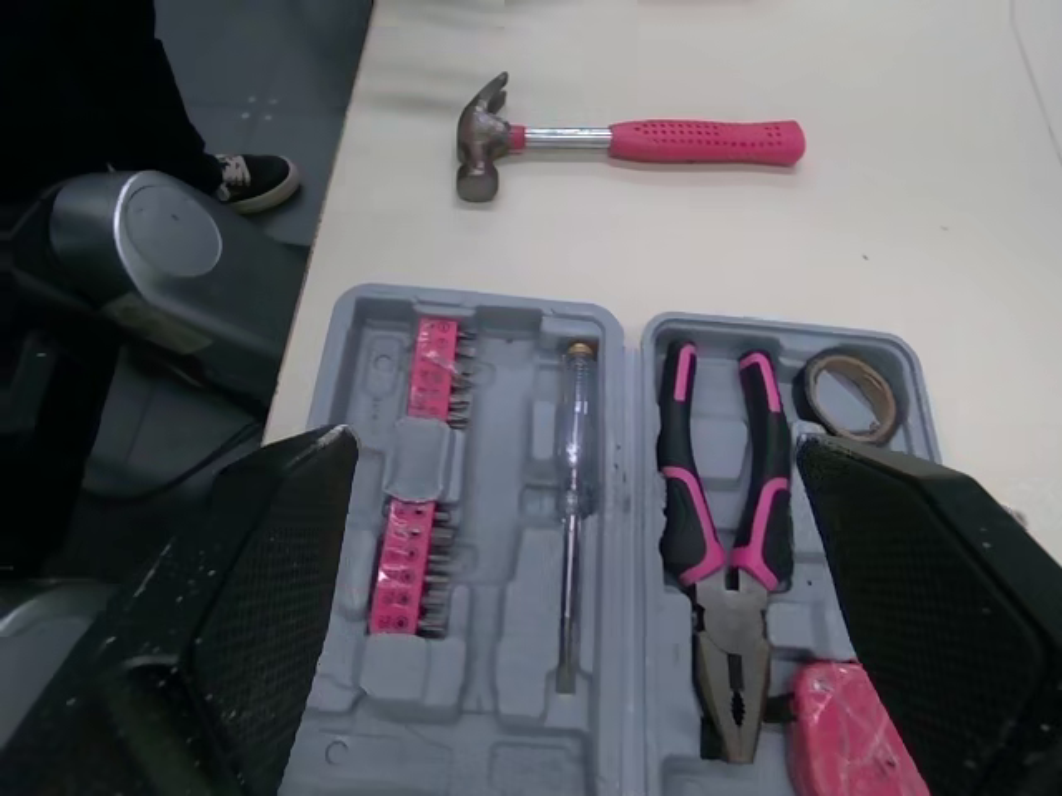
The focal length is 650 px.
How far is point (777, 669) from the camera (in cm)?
23.0
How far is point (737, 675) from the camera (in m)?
0.222
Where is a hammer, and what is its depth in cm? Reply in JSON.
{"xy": [488, 136], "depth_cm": 32.4}
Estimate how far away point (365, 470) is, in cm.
25.1
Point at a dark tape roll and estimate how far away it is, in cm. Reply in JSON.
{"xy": [842, 364], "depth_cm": 27.6}
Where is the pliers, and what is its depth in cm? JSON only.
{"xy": [727, 592], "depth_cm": 23.2}
